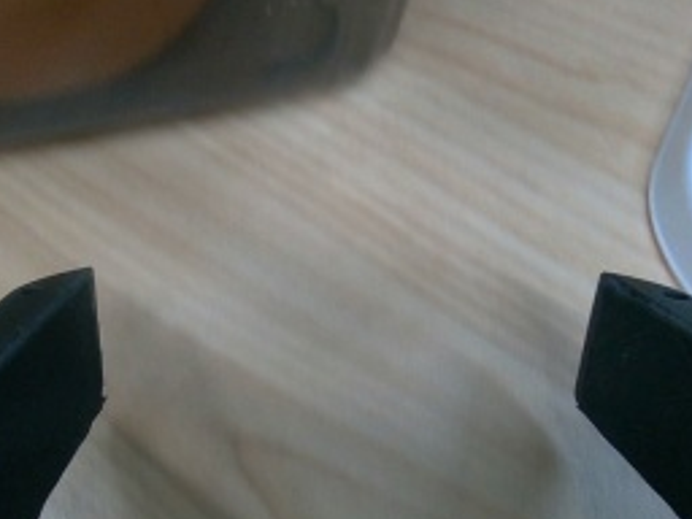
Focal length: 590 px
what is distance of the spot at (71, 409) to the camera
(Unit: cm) Roughly 7.6cm.
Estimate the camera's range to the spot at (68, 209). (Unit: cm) Depth: 12.4cm.
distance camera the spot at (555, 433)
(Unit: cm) Close to 11.0cm.
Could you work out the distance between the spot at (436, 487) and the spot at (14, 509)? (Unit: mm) Looks like 68mm.
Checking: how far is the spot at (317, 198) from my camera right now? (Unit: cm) About 13.2cm.
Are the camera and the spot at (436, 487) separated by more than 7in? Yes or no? No
